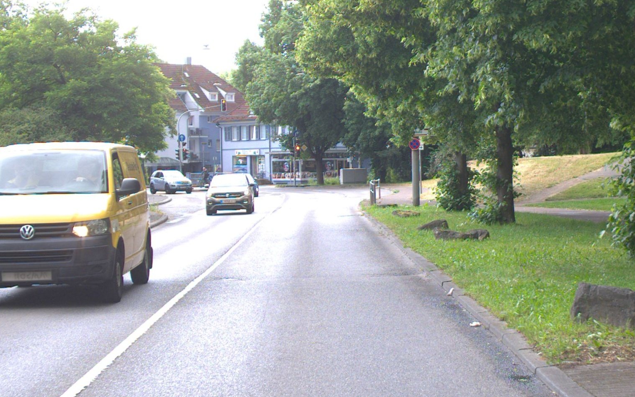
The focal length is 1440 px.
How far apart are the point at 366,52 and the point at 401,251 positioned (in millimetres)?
5455

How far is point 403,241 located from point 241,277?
29.9 feet

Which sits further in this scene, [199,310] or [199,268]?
[199,268]

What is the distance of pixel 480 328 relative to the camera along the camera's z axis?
14.1 meters

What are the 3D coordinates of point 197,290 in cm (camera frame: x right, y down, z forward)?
(-156, 119, 1870)

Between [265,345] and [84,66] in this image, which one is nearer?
[265,345]

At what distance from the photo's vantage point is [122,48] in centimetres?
5031

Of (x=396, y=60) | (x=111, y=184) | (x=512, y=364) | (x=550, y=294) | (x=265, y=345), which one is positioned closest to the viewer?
(x=512, y=364)

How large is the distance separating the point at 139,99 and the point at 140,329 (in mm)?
36264

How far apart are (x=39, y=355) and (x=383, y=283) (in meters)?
7.87

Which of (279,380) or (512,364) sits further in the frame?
(512,364)

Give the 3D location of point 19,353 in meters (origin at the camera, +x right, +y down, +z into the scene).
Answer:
(-2.56, 1.32, 12.40)

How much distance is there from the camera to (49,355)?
12259 millimetres

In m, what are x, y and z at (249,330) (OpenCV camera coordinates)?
(-0.66, 1.28, 14.08)

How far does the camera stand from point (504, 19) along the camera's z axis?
1626 centimetres

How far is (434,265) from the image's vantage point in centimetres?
2201

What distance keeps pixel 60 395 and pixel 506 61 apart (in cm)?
926

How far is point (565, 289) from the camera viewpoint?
1554cm

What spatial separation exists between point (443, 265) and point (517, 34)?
609cm

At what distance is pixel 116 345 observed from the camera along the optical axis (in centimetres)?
1285

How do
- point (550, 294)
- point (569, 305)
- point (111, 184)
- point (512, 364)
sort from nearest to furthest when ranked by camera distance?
point (512, 364), point (569, 305), point (550, 294), point (111, 184)

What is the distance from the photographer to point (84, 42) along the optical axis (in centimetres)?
5173

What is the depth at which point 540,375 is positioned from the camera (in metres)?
11.0
